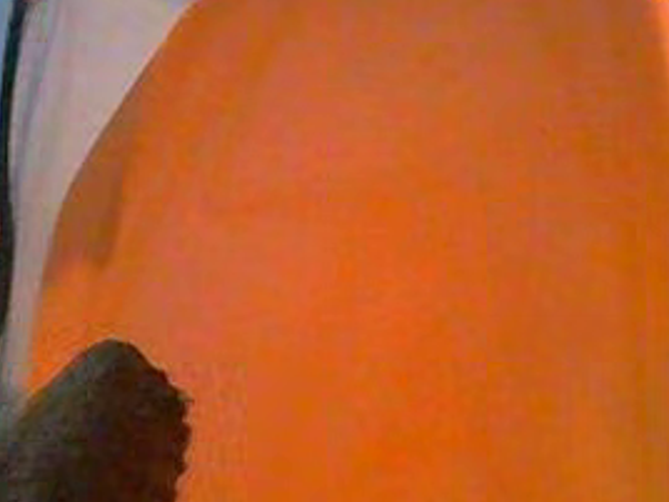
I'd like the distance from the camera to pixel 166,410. roughly 10.3 cm
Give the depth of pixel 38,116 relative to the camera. roughly 40.7 cm
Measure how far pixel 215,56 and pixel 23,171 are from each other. roughly 22.4 cm
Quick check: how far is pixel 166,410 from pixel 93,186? roughly 17.7 cm
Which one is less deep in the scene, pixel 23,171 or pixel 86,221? pixel 86,221
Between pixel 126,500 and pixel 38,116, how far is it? roughly 34.4 cm
